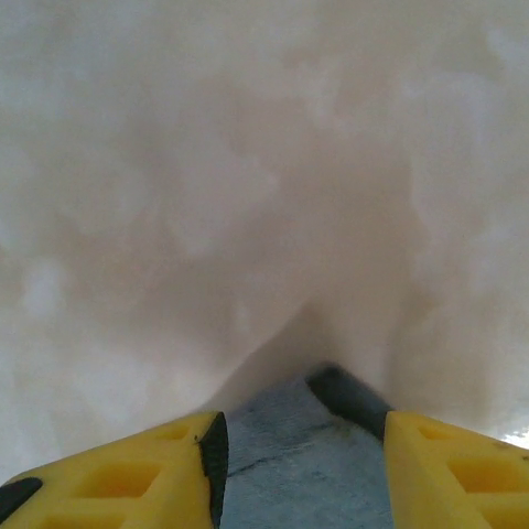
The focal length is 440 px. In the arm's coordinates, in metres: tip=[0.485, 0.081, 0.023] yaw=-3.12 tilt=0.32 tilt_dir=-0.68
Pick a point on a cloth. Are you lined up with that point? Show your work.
Cloth: at (305, 468)
Where the gripper would land: (315, 406)
Gap right in the image ≈ -0.002 m
Gap up in the image ≈ -0.017 m
Image right, in the arm's axes = (cos(yaw), sin(yaw)) = (cos(-3.12), sin(-3.12)) = (-1.000, -0.022)
Image up, in the arm's axes = (-sin(yaw), cos(yaw)) = (0.022, -1.000)
Move = gap right × image right + gap up × image up = -0.002 × (-1.000, -0.022) + (-0.017) × (0.022, -1.000) = (0.002, 0.017) m
Target = tip + move = (0.485, 0.081) + (0.002, 0.017) = (0.487, 0.098) m
Length of the move = √(0.002² + 0.017²) = 0.017 m
Lined up (within 0.02 m)? 0.017 < 0.02, so yes
